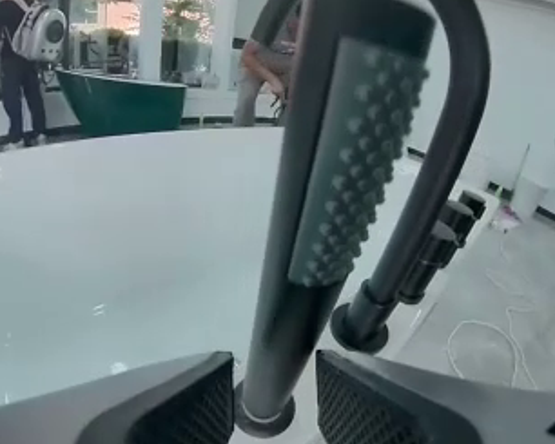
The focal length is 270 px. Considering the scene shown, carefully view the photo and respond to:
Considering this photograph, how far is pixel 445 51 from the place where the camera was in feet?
10.26

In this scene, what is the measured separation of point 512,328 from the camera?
1.00 meters

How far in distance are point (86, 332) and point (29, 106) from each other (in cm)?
245.5

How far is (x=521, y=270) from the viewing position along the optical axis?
1.46 metres

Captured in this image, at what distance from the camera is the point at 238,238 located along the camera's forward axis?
96.1cm

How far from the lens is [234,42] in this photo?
326.7cm

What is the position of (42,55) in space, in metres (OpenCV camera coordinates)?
(-1.872, -1.342, 1.569)

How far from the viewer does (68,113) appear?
229.6cm

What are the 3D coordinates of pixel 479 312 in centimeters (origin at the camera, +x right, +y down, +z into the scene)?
(94.9, 42.5, 108.2)

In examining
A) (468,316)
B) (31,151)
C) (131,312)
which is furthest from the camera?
(468,316)

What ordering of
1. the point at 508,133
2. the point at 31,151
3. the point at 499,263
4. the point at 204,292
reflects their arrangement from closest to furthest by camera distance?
the point at 31,151
the point at 204,292
the point at 499,263
the point at 508,133

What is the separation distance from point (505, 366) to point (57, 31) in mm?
3474

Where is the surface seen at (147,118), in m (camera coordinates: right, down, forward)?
(-1.242, -0.997, 2.388)

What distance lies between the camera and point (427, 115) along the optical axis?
11.845ft

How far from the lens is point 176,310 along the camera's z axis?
2.427ft

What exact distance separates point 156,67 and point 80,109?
1.13 metres

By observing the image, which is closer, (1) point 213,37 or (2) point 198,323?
(2) point 198,323

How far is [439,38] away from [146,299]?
4554 millimetres

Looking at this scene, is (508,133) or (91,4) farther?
(508,133)

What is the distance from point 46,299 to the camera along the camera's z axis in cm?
57.5

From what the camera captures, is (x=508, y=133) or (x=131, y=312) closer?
(x=131, y=312)

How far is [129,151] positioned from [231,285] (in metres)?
0.50

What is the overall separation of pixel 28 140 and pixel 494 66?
5381 mm
